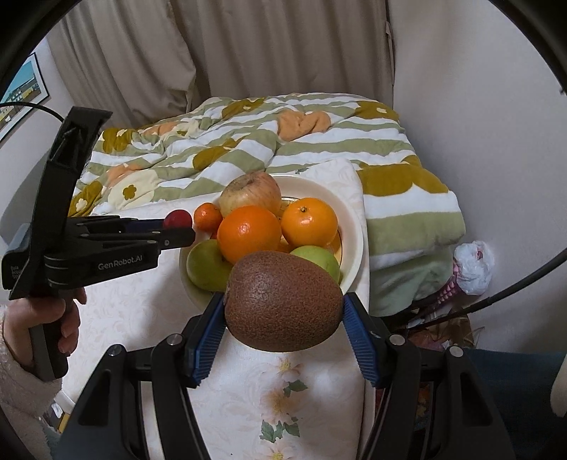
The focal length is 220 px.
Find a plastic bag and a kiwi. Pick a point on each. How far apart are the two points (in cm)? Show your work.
Plastic bag: at (467, 254), depth ≈ 45.7 cm
Kiwi: at (282, 302), depth ≈ 9.3 cm
Gap in the image plane ≈ 52.6 cm
Depth gap = 45.7 - 9.3 = 36.4 cm
Total distance = √(gap in the image plane² + depth gap²) = √(52.6² + 36.4²) = 64.0 cm
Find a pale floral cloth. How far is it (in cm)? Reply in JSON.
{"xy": [260, 404], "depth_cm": 16.0}
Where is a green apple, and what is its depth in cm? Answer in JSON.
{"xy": [207, 269], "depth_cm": 19.2}
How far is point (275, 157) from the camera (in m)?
0.69
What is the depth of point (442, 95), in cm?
48.6
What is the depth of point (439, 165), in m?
0.66
